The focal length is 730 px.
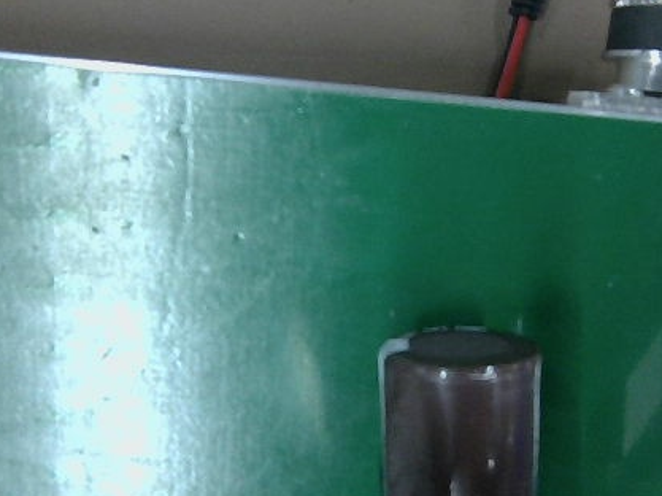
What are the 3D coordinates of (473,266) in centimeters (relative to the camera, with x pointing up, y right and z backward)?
(-0.4, 2.9, -14.8)

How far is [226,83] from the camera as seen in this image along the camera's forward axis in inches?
5.89

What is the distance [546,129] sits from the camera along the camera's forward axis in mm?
141

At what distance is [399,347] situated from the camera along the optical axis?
0.460ft

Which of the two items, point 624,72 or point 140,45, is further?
point 140,45

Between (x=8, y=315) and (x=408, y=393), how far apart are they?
90 mm

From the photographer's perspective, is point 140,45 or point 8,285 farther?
point 140,45

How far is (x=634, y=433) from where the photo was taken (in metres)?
0.148

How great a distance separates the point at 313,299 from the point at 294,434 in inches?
1.19

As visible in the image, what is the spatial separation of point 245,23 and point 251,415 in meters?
0.115

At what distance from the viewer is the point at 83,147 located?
156 mm

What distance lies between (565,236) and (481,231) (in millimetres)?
17

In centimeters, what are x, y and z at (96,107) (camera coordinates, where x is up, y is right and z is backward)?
(2.8, -4.7, -15.5)

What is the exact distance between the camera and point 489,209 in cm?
14.5

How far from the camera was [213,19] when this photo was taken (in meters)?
0.217

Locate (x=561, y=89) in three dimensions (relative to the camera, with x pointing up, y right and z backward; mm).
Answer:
(45, 66, -205)

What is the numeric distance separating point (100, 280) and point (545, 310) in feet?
0.306

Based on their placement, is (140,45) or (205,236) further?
(140,45)

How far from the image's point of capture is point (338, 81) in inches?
8.44

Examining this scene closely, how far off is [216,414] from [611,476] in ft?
0.282

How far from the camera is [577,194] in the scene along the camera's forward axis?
0.142m
